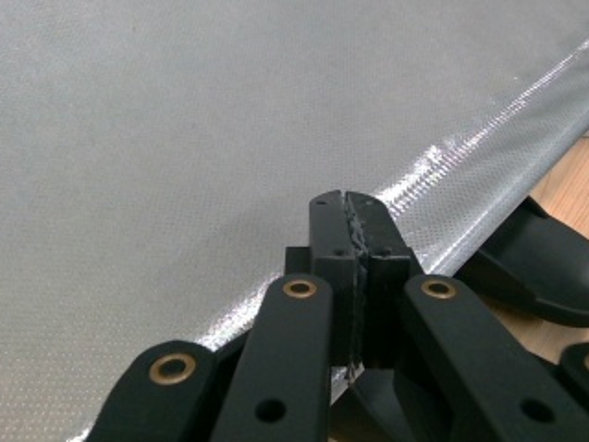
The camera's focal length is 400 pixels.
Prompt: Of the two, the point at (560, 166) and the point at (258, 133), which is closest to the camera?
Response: the point at (258, 133)

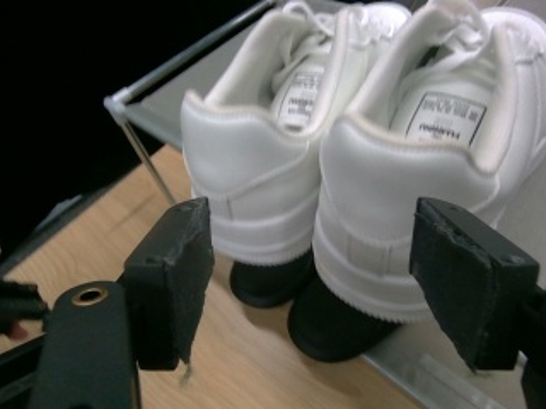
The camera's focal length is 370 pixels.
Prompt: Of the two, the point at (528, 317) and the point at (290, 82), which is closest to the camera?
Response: the point at (528, 317)

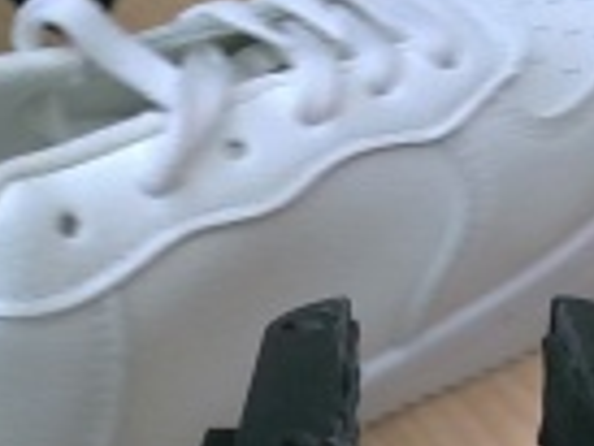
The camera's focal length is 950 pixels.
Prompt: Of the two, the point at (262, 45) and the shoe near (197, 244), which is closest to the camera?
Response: the shoe near (197, 244)

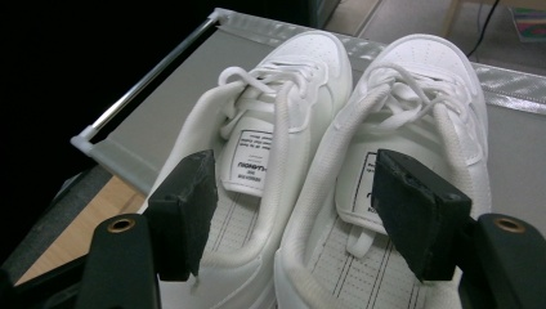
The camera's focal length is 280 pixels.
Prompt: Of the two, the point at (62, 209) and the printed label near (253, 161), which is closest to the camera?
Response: the printed label near (253, 161)

